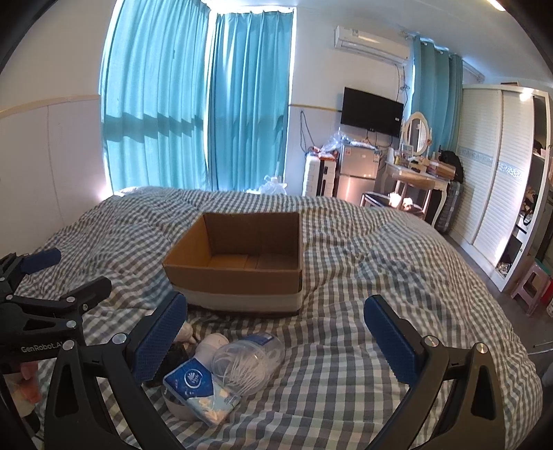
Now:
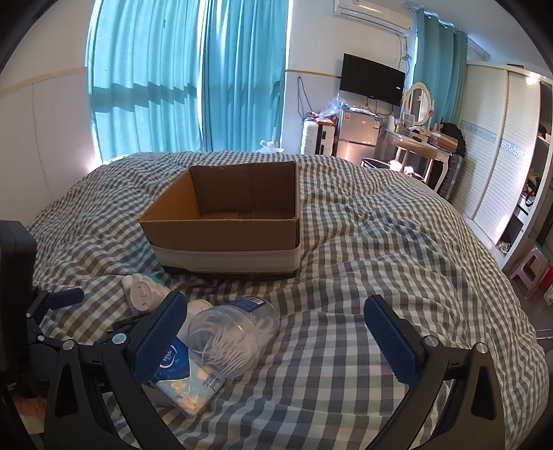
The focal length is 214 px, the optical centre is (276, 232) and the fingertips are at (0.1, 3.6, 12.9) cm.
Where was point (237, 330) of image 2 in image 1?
[252, 358]
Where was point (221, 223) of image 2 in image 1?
[236, 272]
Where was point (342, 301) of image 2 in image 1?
[337, 336]
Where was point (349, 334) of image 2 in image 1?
[341, 362]
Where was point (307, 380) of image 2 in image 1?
[307, 396]
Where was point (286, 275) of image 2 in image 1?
[290, 313]
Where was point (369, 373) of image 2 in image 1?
[355, 391]
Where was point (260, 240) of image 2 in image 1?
[268, 286]
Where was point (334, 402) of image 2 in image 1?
[327, 412]
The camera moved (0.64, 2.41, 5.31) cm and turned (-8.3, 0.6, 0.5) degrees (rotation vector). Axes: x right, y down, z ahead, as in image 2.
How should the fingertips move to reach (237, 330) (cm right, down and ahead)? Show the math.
Match in image 1: (252, 358)
Lens distortion: large, but it has little effect on this depth
Corrected for the turn = (252, 358) rotated by (8.3, -0.6, -0.5) degrees = (252, 320)
Disparity in x = 252 - 237 = 15 px
Pixels from centre = 252 - 276 = -24 px
Depth = (focal length * move right - pixels from centre * move ahead) / disparity = (214 * 0.64 - (-24) * 5.31) / 15 = (136.96 - (-127.44)) / 15 = 264.4 / 15 = 17.6 cm
Right of the camera: about -3.5 cm
Down from the camera: about 8.7 cm
Offset = (right, down, depth) - fingertips = (-3.5, 8.7, 17.6) - (0.1, 3.6, 12.9) = (-3.6, 5.1, 4.7) cm
Between the fingers? no
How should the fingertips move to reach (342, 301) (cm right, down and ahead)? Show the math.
Match in image 1: (337, 336)
Lens distortion: too large to triangulate
Depth by eye: about 22.3 cm
Right of the camera: about 7.4 cm
Down from the camera: about 7.7 cm
Offset = (right, down, depth) - fingertips = (7.4, 7.7, 22.3) - (0.1, 3.6, 12.9) = (7.3, 4.1, 9.4) cm
Between the fingers? no
